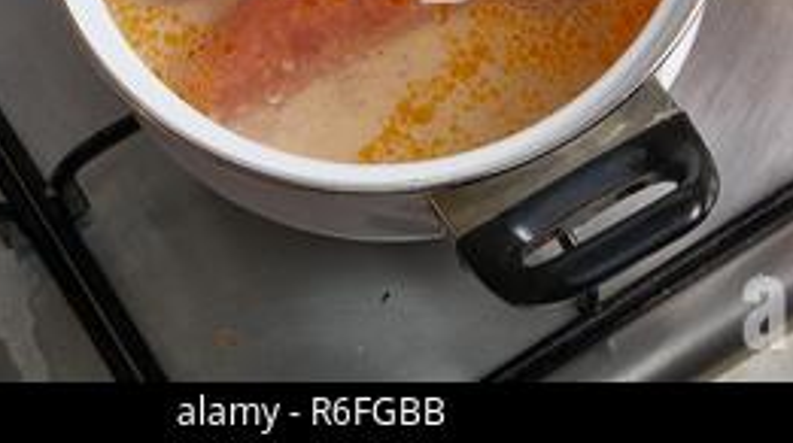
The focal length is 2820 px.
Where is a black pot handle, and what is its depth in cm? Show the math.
Location: (584, 195)
Opposite edges: (481, 280), (709, 156)
Size in pixels = √((709 - 481)² + (280 - 156)²) = 260 px
Real size ≈ 7.3 cm
Distance = focal length × real size / size in pixels = 2820 × 7.3 / 260 = 79.2 cm
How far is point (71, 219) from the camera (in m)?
0.875
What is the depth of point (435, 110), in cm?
83.3
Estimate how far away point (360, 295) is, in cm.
87.4
